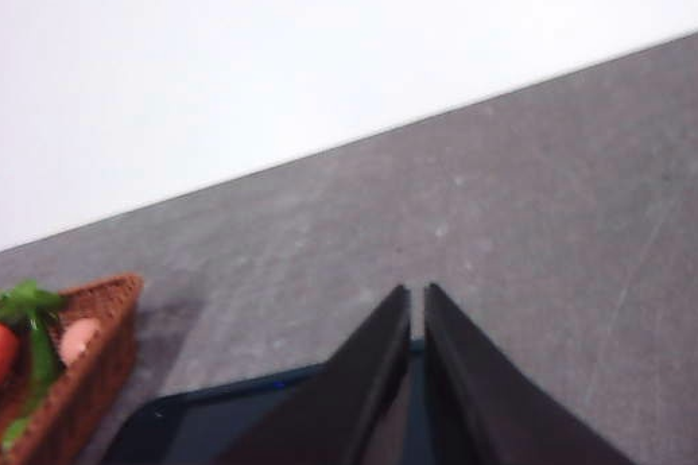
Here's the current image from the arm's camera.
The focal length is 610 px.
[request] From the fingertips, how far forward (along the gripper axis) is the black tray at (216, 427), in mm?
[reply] Still 204 mm.
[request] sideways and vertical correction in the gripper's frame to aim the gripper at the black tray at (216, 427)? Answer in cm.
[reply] Go 13.0 cm to the left and 23.9 cm down.
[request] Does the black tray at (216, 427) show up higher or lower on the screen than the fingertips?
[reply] The black tray at (216, 427) is lower in the photo.
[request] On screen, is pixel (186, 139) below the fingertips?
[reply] No.
